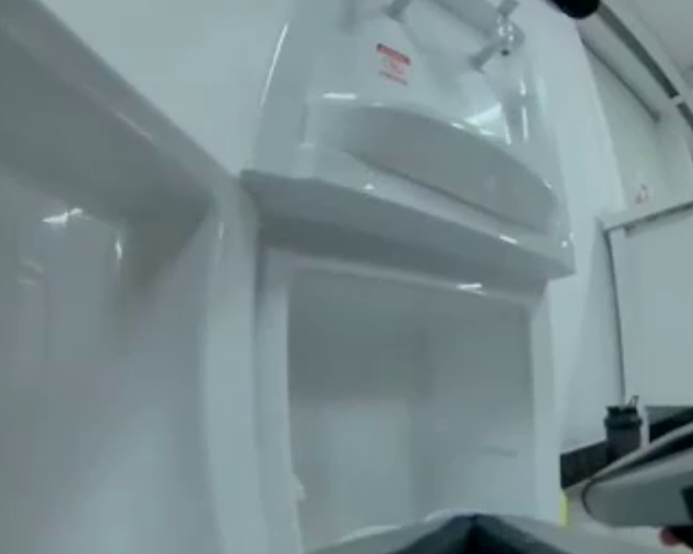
**Question:** Quick one: depth of the spot at pixel column 266, row 409?
**Answer:** The depth is 18.7cm.

**Question:** Given the spot at pixel column 242, row 535 and the spot at pixel column 257, row 237, return the one farther from the camera.
**Answer:** The spot at pixel column 257, row 237 is deeper.

**Question:** which one is more distant the spot at pixel column 672, row 376 or the spot at pixel column 635, row 270
**Answer:** The farther one is the spot at pixel column 635, row 270.

**Question:** How far does the camera sit from the spot at pixel column 683, row 513?
**Answer:** It's roughly 6.9cm from the lens.

**Question:** Let me know the depth of the spot at pixel column 287, row 209.
**Answer:** The depth is 21.2cm.

